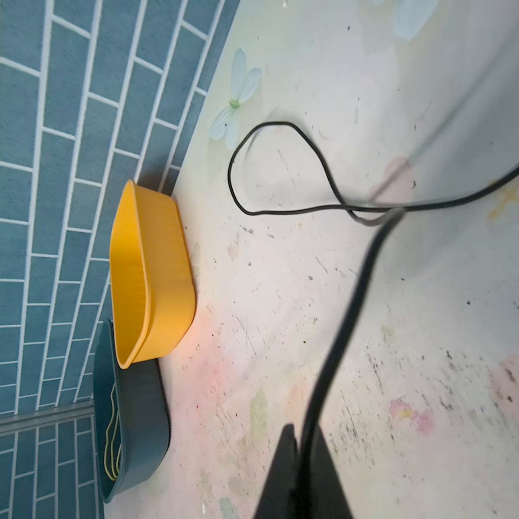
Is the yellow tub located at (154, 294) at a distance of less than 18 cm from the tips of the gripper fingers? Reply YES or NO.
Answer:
NO
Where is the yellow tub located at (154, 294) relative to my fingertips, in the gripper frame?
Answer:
left: 16.7 cm, down: 9.1 cm and forward: 23.6 cm
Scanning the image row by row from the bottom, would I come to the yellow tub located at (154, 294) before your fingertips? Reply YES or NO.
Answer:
NO
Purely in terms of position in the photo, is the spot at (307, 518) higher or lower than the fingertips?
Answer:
lower
